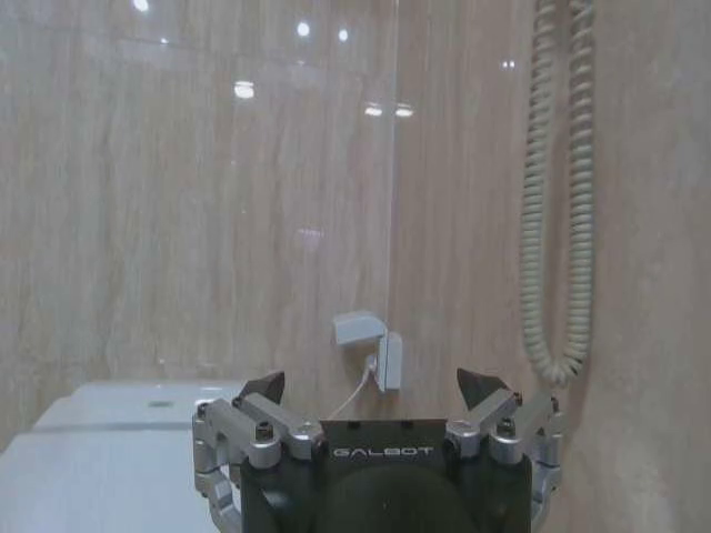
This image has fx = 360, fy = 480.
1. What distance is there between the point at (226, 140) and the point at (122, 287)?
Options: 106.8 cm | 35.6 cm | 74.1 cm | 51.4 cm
35.6 cm
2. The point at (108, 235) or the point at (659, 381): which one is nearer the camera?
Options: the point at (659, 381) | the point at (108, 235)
the point at (659, 381)
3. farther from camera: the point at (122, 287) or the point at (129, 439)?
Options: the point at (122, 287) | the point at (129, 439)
the point at (122, 287)
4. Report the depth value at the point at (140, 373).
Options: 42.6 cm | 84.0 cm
84.0 cm
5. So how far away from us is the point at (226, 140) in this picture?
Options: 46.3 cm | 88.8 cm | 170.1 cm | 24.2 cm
88.8 cm
